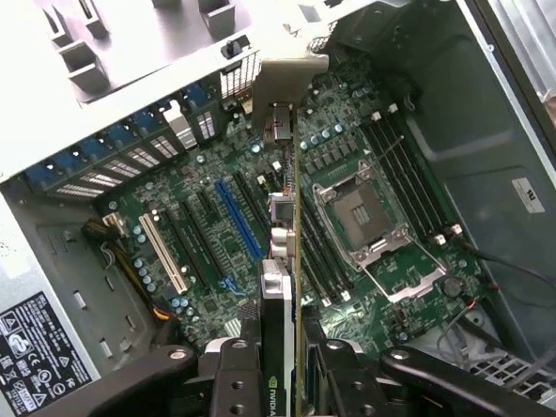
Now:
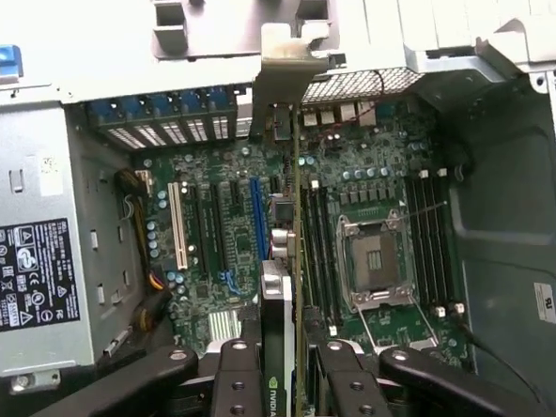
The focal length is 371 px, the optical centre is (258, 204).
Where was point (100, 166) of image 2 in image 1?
[63, 227]
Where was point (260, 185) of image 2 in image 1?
[226, 185]
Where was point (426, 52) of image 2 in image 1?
[325, 2]
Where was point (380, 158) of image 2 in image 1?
[330, 116]
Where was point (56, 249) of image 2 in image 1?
[44, 323]
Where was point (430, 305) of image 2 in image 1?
[428, 237]
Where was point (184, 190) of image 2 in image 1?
[156, 217]
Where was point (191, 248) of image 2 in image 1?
[183, 269]
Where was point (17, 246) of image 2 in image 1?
[6, 335]
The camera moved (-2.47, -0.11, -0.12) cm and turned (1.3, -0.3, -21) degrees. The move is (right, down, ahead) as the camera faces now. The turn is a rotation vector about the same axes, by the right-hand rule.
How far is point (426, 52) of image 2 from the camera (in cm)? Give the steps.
Match in image 1: (325, 2)
Lens distortion: small
Corrected for the turn = (325, 2) rotated by (-1.3, 0.3, 21) degrees = (392, 50)
Disparity in x = 392 - 426 = -34 px
Pixels from centre = 392 - 258 = 134 px
Depth = (focal length * move right - pixels from centre * move ahead) / disparity = (371 * (-2.47) - 134 * (-0.12)) / (-34) = (-916.37 - (-16.08)) / (-34) = -900.29 / (-34) = 26.5 cm
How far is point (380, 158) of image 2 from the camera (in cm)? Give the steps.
Match in image 1: (330, 116)
Lens distortion: small
Corrected for the turn = (330, 116) rotated by (-1.3, 0.3, 21) degrees = (357, 156)
Disparity in x = 357 - 380 = -23 px
Pixels from centre = 357 - 258 = 99 px
Depth = (focal length * move right - pixels from centre * move ahead) / disparity = (371 * (-2.47) - 99 * (-0.12)) / (-23) = (-916.37 - (-11.88)) / (-23) = -904.49 / (-23) = 39.3 cm
